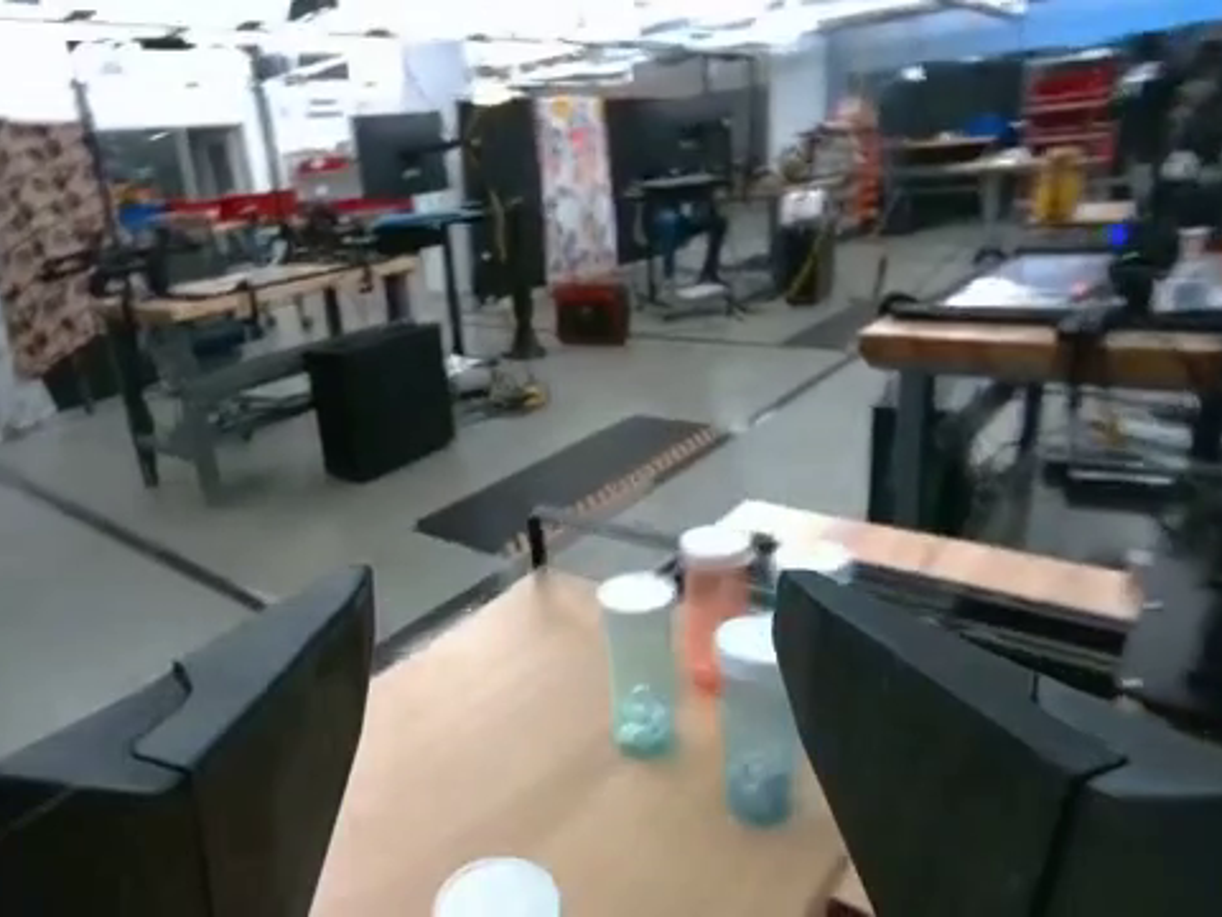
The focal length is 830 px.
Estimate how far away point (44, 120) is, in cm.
400.3
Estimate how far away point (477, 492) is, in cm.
306.6
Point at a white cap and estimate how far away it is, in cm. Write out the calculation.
Pixel: (719, 548)
Opposite edges: (681, 546), (752, 546)
Apparent span = 752 - 681 = 71 px
Real span ≈ 2.6 cm
Depth = focal length · real span / apparent span = 830 · 2.6 / 71 = 30.4 cm
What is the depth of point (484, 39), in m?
5.177
